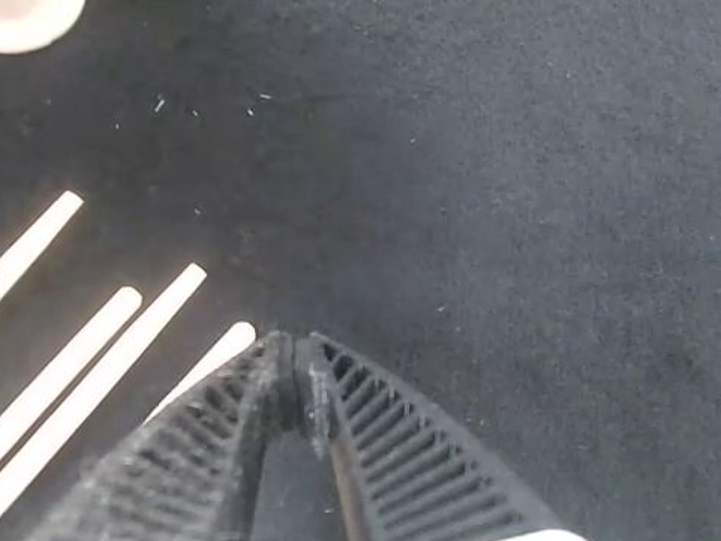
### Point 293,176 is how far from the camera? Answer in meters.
0.170 m.

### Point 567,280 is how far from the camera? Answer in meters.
0.174 m.

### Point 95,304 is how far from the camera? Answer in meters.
0.153 m.

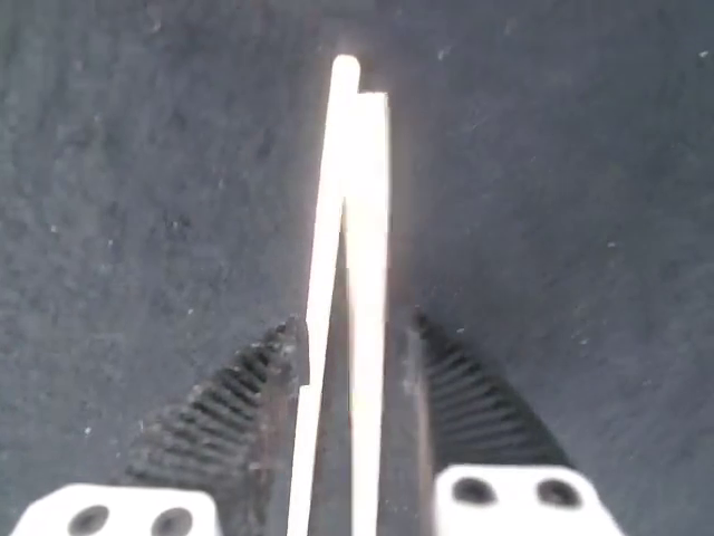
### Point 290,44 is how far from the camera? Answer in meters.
0.108 m.

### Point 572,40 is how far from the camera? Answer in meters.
0.111 m.

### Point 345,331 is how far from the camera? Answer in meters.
0.128 m.

